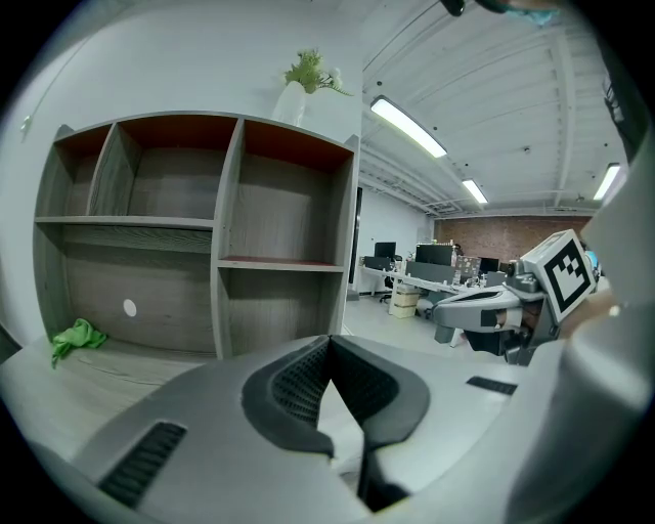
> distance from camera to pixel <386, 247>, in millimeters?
2923 mm
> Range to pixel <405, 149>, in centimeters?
204.5 cm
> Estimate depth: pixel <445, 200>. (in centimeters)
331.7 cm
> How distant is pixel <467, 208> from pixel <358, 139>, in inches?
204.9 in
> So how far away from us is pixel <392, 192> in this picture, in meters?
3.427 m
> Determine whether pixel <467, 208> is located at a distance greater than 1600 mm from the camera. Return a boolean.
true
